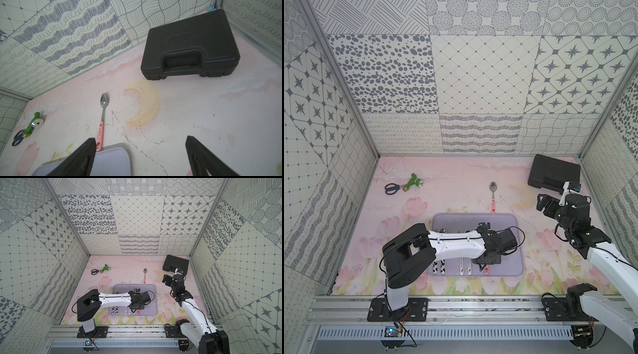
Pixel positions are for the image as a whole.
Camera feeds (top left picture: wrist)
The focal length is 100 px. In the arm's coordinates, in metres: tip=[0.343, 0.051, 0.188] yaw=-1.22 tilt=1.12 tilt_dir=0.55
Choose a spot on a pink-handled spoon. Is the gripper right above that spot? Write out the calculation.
Pink-handled spoon: at (102, 121)
Spot straight below the gripper: (169, 153)
Offset right in the picture ≈ -0.203 m
Offset up in the picture ≈ 0.086 m
Picture right, in the arm's axes = (cos(yaw), sin(yaw)) = (cos(-1.22), sin(-1.22)) = (0.344, -0.939)
Picture up, in the arm's axes = (-sin(yaw), cos(yaw)) = (0.939, 0.344)
Move = offset right × picture right + offset up × picture up = -0.203 × (0.344, -0.939) + 0.086 × (0.939, 0.344) = (0.011, 0.220) m
New position = tip + move = (0.343, 0.051) + (0.011, 0.220) = (0.354, 0.271) m
Length of the move = √(0.011² + 0.220²) = 0.220 m
Lined up (within 0.02 m)? 0.220 ≥ 0.02, so no
